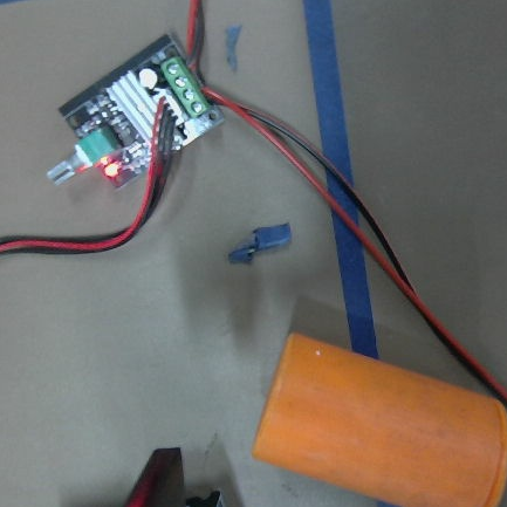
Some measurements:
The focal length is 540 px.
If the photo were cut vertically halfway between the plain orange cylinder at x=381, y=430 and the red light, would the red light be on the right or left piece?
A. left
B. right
A.

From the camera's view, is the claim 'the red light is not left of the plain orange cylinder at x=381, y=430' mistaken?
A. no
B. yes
B.

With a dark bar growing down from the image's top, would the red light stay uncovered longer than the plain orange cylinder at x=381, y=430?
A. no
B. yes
A.

